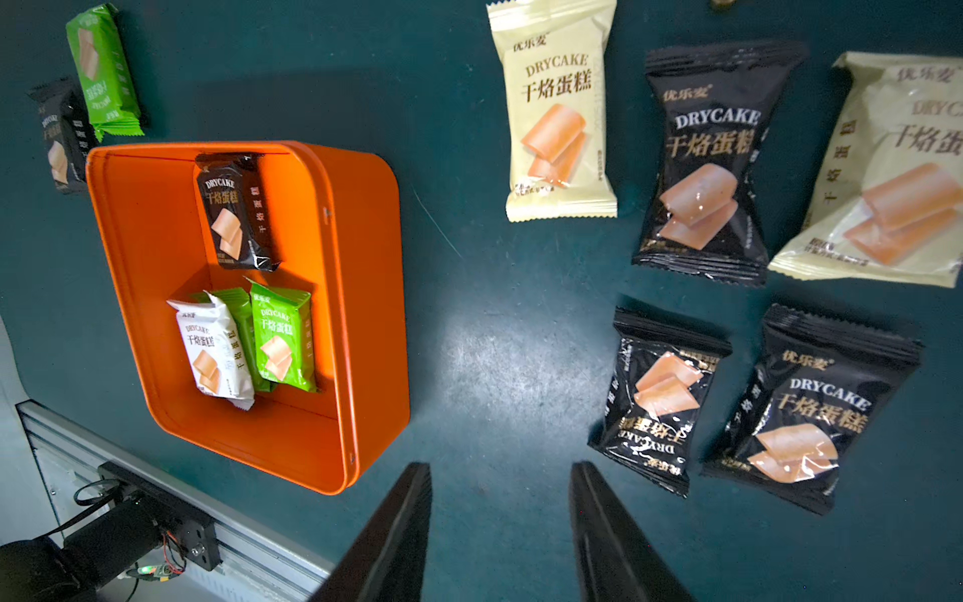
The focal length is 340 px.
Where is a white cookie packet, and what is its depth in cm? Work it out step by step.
Position in the image: (208, 329)
Endpoints: (198, 303), (232, 403)
Apparent size = √((232 - 198)² + (403 - 303)²) = 106 px
Real size ≈ 7.5 cm
Distance = focal length × real size / apparent size = 340 × 7.5 / 106 = 24.1 cm
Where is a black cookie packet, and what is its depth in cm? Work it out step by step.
Position in the image: (830, 368)
Endpoints: (778, 496), (849, 322)
Apparent size = √((849 - 778)² + (496 - 322)²) = 188 px
Real size ≈ 8.5 cm
Distance = focal length × real size / apparent size = 340 × 8.5 / 188 = 15.4 cm
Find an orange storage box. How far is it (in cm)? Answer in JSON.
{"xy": [312, 437], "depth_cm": 24.9}
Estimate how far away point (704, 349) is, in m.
0.16
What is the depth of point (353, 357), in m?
0.18
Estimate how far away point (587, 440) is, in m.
0.20
